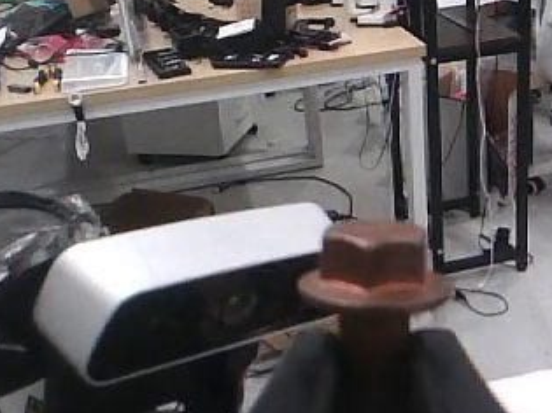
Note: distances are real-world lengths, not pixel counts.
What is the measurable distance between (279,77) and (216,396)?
62.30 inches

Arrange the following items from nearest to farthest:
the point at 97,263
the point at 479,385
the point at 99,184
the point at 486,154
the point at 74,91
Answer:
1. the point at 479,385
2. the point at 97,263
3. the point at 74,91
4. the point at 486,154
5. the point at 99,184

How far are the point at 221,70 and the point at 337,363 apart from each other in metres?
1.680

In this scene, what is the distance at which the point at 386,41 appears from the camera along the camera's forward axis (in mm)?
1831

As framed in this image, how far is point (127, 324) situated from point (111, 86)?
1.597 metres

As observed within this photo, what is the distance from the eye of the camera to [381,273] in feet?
0.360

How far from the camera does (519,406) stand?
0.769 meters

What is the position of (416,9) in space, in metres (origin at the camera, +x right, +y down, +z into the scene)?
(0.327, -0.463, 1.970)

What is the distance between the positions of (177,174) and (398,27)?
1344 millimetres

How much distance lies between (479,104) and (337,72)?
0.768m

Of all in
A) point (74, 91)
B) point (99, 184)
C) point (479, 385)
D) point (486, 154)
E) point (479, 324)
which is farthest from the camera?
point (99, 184)

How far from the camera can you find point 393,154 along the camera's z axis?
2374 millimetres

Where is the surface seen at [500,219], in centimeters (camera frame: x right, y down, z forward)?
(67.1, 4.1, 252.2)

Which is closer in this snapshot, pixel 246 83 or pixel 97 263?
pixel 97 263

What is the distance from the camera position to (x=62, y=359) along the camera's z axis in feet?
0.634

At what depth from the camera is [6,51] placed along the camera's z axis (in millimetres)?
1998

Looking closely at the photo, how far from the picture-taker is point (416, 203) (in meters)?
2.001

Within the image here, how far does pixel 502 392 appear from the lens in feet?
2.585

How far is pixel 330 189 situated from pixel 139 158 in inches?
30.73

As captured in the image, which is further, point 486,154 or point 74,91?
point 486,154

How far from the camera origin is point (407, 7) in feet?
6.502

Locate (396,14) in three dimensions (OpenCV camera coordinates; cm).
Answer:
(27.9, -44.6, 195.7)

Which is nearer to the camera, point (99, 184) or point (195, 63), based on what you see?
point (195, 63)
